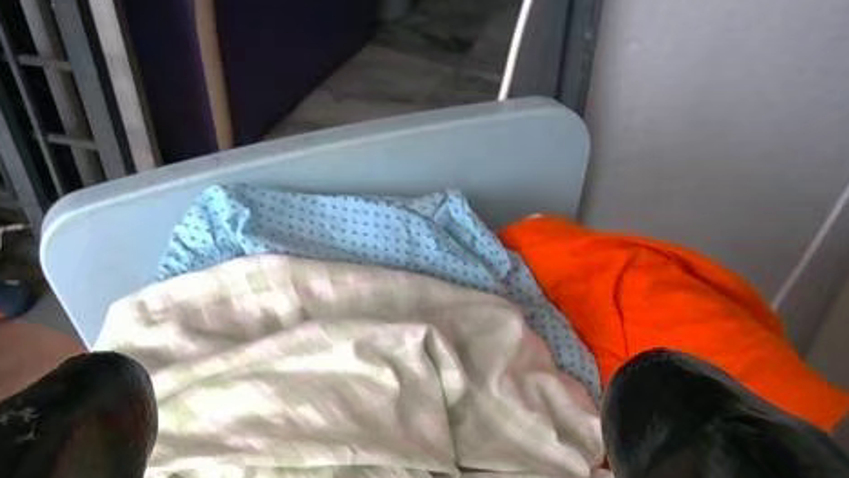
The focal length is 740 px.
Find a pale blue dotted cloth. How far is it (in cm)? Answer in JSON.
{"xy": [431, 235], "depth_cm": 45.5}
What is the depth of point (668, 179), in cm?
89.8
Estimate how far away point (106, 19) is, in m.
1.145
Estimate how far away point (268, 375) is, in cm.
34.6
